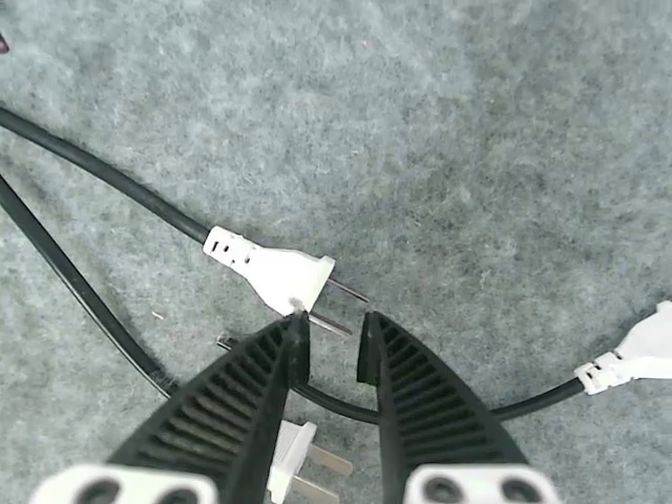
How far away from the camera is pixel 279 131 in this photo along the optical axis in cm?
15.3

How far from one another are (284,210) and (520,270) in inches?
3.20

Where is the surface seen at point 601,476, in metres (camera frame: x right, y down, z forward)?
(0.095, 0.081, 0.169)

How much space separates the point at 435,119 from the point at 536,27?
1.67 inches

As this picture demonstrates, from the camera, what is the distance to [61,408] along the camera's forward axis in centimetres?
16.0

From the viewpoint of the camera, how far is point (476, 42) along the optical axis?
15.2 centimetres

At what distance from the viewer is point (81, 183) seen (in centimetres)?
15.3

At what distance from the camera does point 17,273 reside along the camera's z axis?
6.12 inches

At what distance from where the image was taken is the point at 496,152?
0.156m

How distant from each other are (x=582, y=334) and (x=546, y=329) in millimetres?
13

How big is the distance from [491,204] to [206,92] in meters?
0.099

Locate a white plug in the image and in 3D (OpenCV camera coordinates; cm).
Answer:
[269,273], at (-1.9, 0.8, 14.7)

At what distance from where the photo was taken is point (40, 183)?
6.01 inches

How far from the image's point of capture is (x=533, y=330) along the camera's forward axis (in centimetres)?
16.3

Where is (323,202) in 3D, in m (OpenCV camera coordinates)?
(-0.003, -0.015, 0.156)
